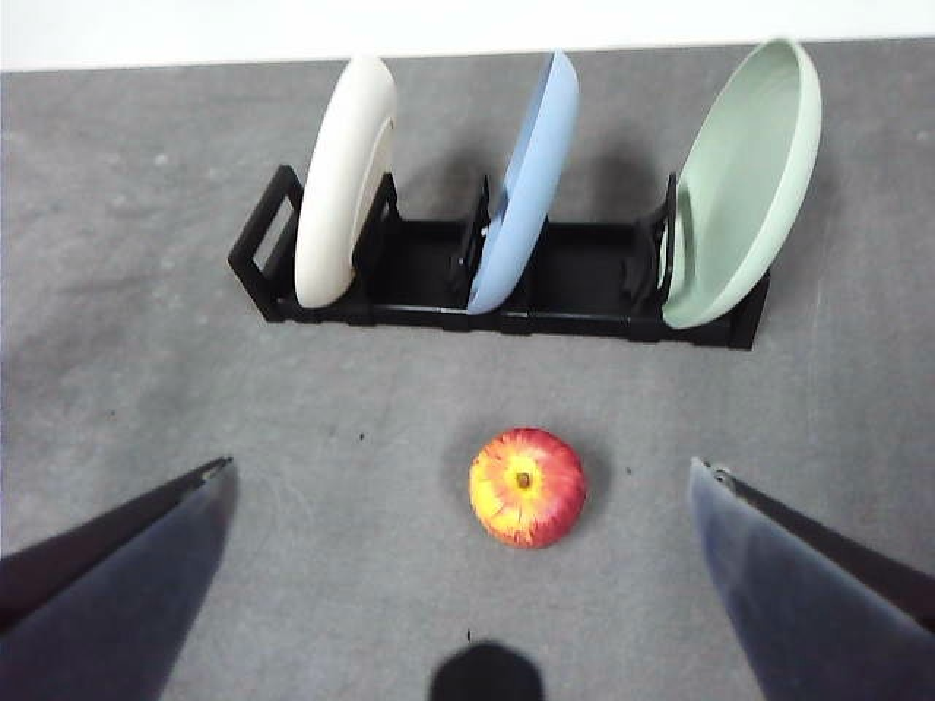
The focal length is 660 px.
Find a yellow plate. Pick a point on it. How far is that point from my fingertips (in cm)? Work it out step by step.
Where the fingertips would meet: pixel (478, 475), depth ≈ 13.4 cm
Yellow plate: pixel (346, 175), depth ≈ 43.6 cm
Forward = object depth − fingertip depth = 43.6 − 13.4 = 30.2 cm
Right of the fingertips ≈ -8.7 cm
Down from the fingertips ≈ -14.0 cm
Distance = √(forward² + right² + down²) = √(30.2² + (-8.7)² + (-14.0)²) = 34.4 cm
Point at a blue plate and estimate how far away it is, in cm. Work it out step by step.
Position in the image: (525, 175)
Edges: (483, 313), (572, 65)
Span in the image = √((572 − 483)² + (313 − 65)²) = 263 px
Real span ≈ 17.3 cm
Depth = focal length × real span ÷ span in the image = 660 × 17.3 ÷ 263 = 43.4 cm
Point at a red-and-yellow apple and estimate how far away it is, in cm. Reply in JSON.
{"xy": [526, 487], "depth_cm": 39.0}
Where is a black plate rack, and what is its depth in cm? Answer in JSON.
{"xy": [440, 292], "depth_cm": 56.3}
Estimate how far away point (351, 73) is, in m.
0.434
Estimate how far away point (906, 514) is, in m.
0.406
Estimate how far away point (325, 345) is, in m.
0.553
